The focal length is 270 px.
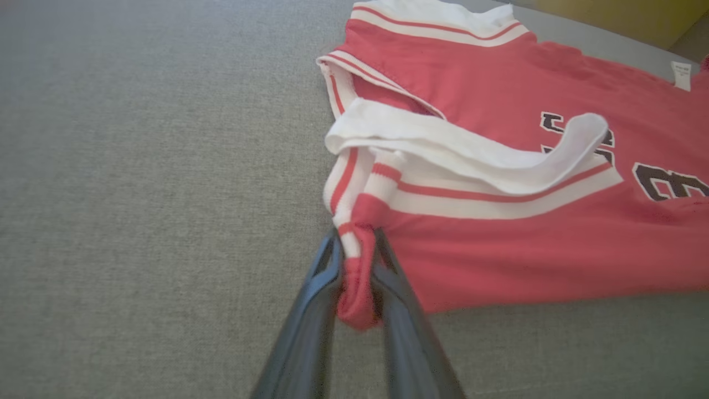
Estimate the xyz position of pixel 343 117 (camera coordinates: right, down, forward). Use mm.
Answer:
(-5, -45, 128)

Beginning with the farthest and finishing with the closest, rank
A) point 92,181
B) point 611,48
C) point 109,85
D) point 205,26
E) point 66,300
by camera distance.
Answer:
point 611,48, point 205,26, point 109,85, point 92,181, point 66,300

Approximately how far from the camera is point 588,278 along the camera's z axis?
0.405ft

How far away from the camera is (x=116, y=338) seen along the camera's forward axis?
10.5 cm

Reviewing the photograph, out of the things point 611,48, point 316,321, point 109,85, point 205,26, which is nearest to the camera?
point 316,321

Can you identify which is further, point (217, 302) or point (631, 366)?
point (631, 366)

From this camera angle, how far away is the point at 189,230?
0.413 ft

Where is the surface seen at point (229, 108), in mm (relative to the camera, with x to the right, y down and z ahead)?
(-75, -62, 160)

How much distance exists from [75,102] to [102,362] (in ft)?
0.481

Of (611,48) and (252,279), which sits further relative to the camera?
(611,48)

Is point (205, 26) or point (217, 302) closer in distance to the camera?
point (217, 302)

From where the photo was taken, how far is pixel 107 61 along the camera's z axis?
16.9cm

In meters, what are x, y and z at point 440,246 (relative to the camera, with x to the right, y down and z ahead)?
(0.038, 0.015, 0.119)

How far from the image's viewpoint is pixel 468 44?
0.732 ft

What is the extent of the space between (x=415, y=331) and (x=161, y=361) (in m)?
0.106

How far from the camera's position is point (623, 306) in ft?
0.490

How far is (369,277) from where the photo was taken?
0.264 feet

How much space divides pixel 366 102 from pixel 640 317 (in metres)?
0.199

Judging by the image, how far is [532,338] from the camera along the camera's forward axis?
135 mm

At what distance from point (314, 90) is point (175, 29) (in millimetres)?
123

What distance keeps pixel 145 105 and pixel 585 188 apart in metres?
0.247

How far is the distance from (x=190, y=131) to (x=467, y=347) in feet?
0.602

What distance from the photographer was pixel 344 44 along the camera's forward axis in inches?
7.83
